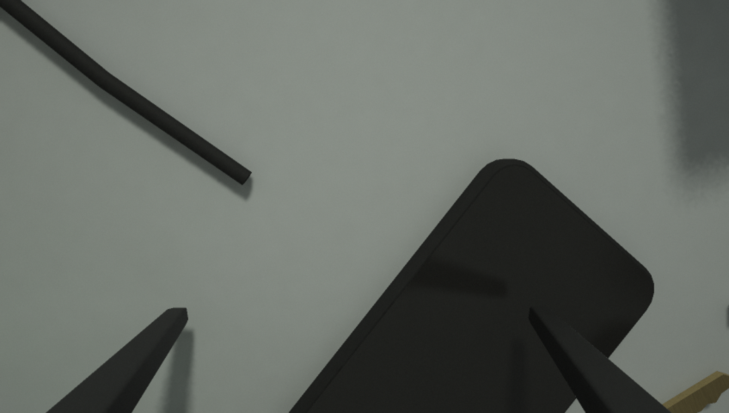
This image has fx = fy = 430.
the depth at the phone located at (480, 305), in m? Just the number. 0.127
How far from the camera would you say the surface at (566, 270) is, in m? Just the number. 0.130
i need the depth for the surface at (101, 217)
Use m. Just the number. 0.117
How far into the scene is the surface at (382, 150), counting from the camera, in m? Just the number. 0.126
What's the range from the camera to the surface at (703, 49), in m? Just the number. 0.136
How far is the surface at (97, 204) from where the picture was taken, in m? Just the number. 0.117
